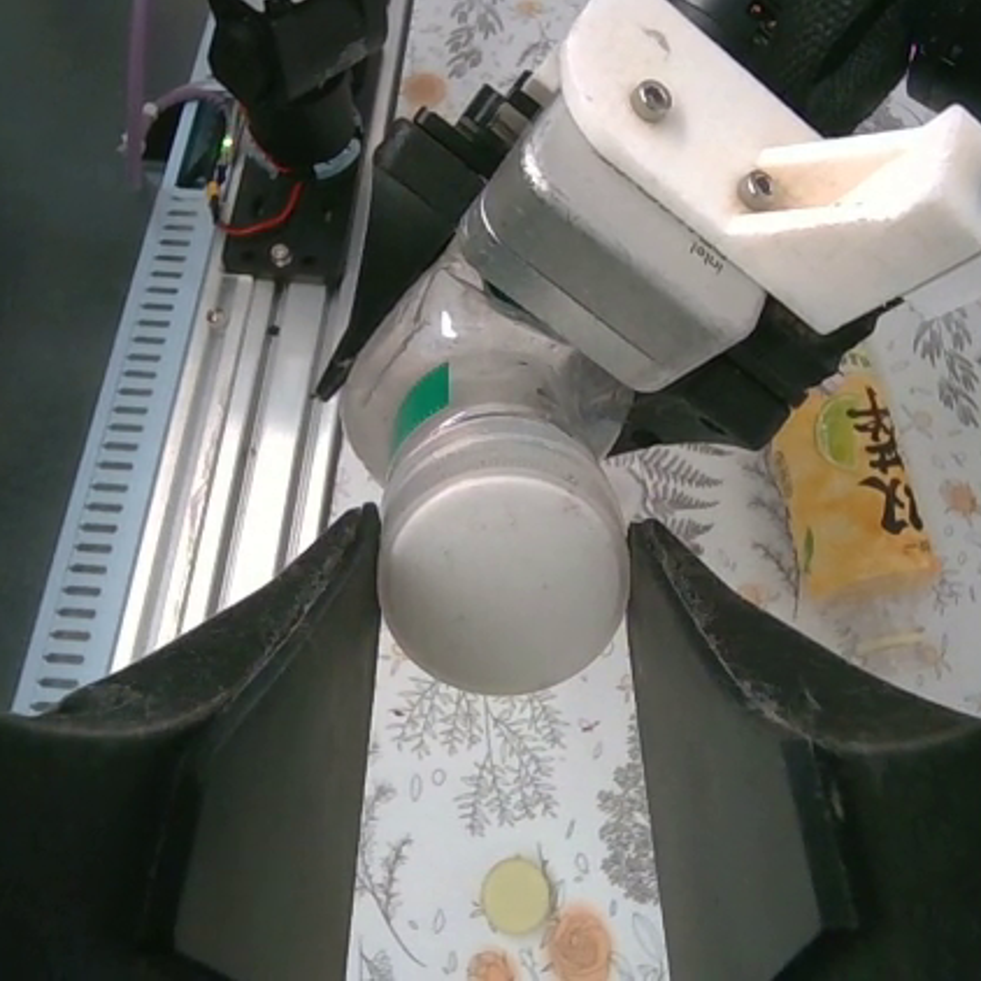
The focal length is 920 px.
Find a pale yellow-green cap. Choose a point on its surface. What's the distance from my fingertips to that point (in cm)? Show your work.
Where the fingertips would meet: pixel (507, 537), depth: about 14.9 cm
Pale yellow-green cap: pixel (514, 889), depth: about 40.2 cm
Forward = object depth - fingertip depth = 40.2 - 14.9 = 25.3 cm
Right of the fingertips: about 0.0 cm
Down from the fingertips: about 18.9 cm
Straight-line distance = sqrt(forward^2 + right^2 + down^2) = sqrt(25.3^2 + 0.0^2 + 18.9^2) = 31.6 cm
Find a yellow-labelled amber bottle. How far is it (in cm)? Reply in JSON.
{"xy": [851, 480], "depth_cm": 42.9}
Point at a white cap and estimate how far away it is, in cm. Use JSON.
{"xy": [498, 586], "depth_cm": 13.8}
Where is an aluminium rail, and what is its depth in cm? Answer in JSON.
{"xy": [249, 447], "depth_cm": 48.9}
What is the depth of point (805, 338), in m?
0.136
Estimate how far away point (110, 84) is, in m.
0.591
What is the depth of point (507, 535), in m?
0.136
